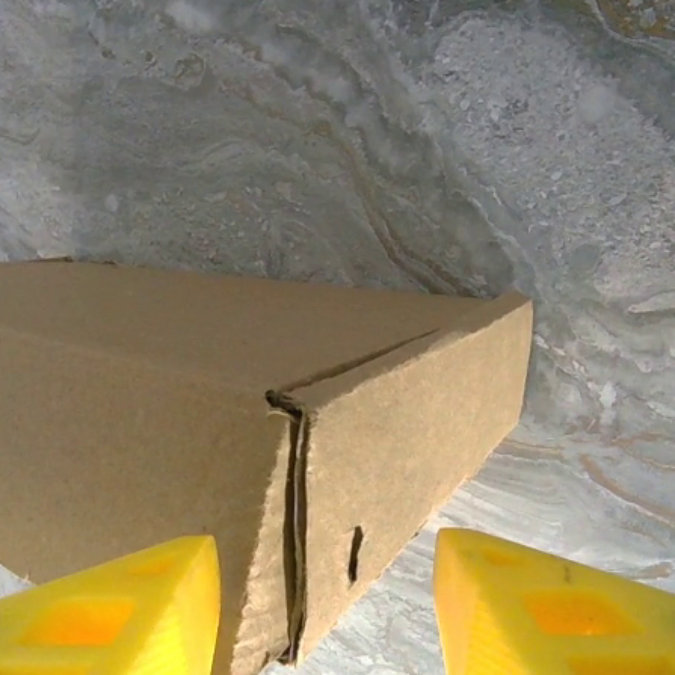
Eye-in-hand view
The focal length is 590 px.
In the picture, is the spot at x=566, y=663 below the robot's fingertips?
Yes.
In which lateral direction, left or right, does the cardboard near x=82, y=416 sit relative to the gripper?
Left, I think.
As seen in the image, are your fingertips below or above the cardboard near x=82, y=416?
In the image, the fingertips are below the cardboard near x=82, y=416.
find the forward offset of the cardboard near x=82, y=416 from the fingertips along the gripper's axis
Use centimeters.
Around 3.4 centimeters forward.
